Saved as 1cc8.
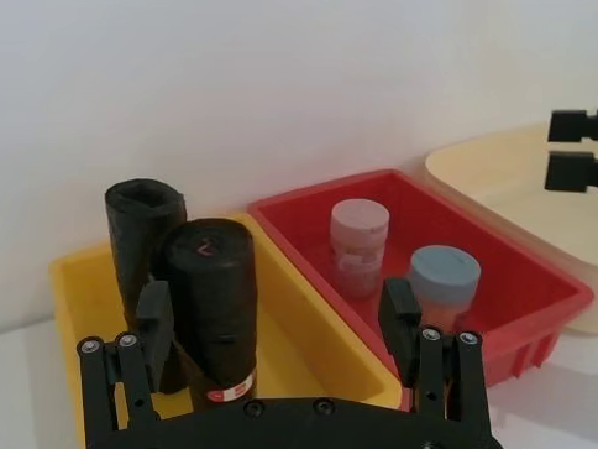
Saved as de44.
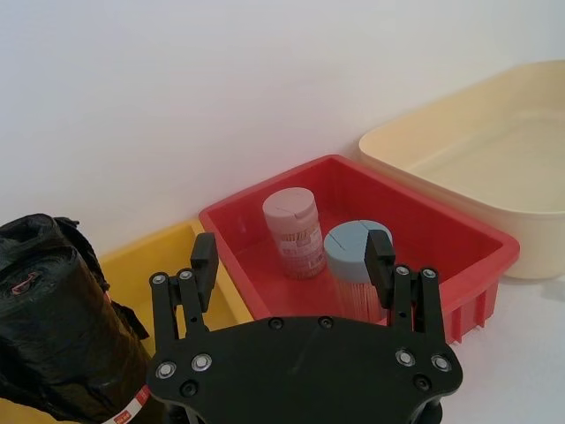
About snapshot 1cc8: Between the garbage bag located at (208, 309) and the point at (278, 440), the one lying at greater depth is the garbage bag located at (208, 309).
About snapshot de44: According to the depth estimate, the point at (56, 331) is 7 inches from the camera.
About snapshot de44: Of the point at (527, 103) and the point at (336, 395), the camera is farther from the point at (527, 103).
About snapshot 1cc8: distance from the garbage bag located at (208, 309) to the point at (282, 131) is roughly 10 inches
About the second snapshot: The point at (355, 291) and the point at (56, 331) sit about 8 inches from each other.
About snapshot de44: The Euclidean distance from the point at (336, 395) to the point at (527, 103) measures 27 inches.
